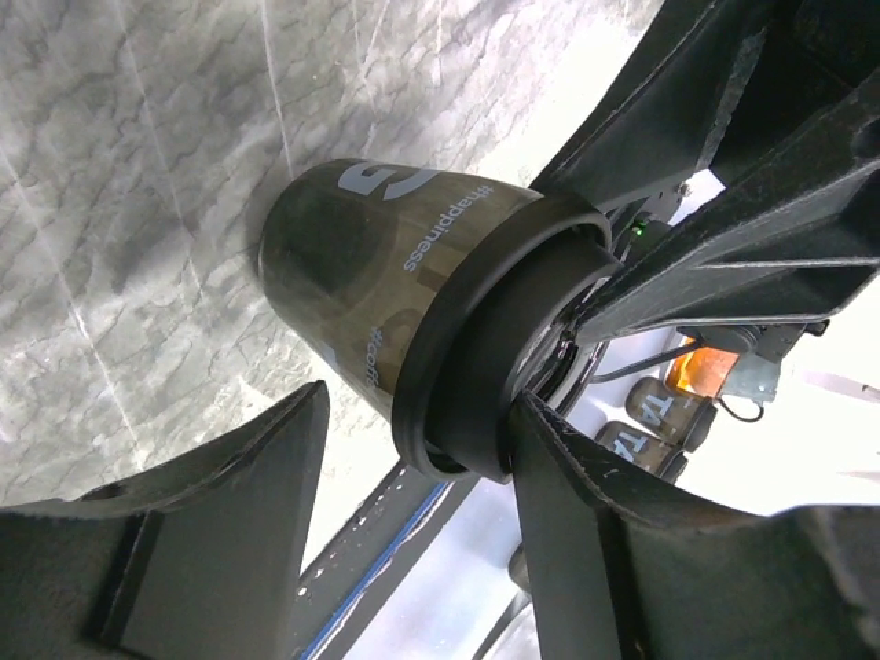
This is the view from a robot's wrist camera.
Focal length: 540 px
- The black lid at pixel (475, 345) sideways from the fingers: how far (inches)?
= right 0.6
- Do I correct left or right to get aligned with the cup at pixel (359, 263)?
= left
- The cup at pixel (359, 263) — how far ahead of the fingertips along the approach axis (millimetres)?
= 27
